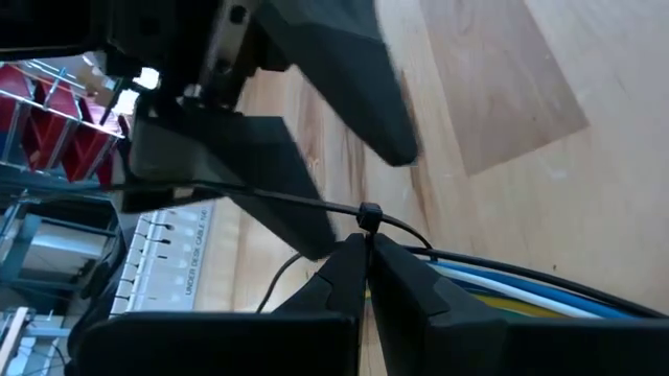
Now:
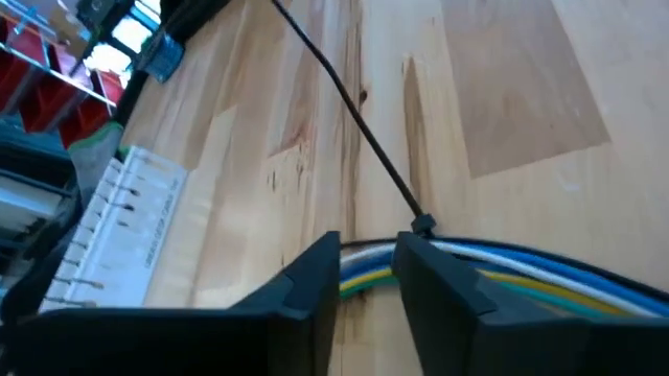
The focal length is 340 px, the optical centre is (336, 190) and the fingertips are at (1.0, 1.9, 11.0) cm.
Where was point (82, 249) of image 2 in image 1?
[129, 284]
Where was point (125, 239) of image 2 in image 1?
[166, 271]
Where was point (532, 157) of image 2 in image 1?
[519, 149]
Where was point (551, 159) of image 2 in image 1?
[537, 150]
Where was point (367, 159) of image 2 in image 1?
[372, 170]
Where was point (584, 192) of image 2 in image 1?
[568, 178]
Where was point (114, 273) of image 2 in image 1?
[160, 302]
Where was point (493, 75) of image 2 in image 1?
[478, 77]
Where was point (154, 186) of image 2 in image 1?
[185, 219]
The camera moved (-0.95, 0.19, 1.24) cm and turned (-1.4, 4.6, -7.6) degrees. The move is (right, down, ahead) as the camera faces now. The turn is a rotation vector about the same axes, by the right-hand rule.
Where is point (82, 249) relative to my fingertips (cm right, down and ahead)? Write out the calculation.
Same point in image 1: (129, 284)
Lens distortion: small
With the camera's turn undone = (129, 284) rotated by (1.4, -4.6, 7.6) degrees = (80, 249)
Parallax in x = 80 - 82 = -2 px, too small to triangulate
Depth by eye ≈ 26.6 cm
Right of the camera ≈ -20.3 cm
Down from the camera ≈ 4.7 cm
Offset = (right, down, depth) - fingertips = (-20.3, 4.7, 26.6) - (1.0, 1.9, 11.0) = (-21.3, 2.8, 15.6) cm
Is that point where the fingertips would close? no
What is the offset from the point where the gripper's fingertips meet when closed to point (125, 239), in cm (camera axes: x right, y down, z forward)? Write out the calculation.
Same point in image 1: (166, 271)
Lens distortion: small
With the camera's turn undone = (166, 271) rotated by (1.4, -4.6, 7.6) degrees = (122, 240)
Parallax in x = 122 - 125 = -3 px, too small to triangulate
Depth by eye ≈ 25.4 cm
Right of the camera ≈ -16.0 cm
Down from the camera ≈ 3.8 cm
Offset = (right, down, depth) - fingertips = (-16.0, 3.8, 25.4) - (1.0, 1.9, 11.0) = (-17.0, 1.9, 14.4) cm
Is that point where the fingertips would close? no
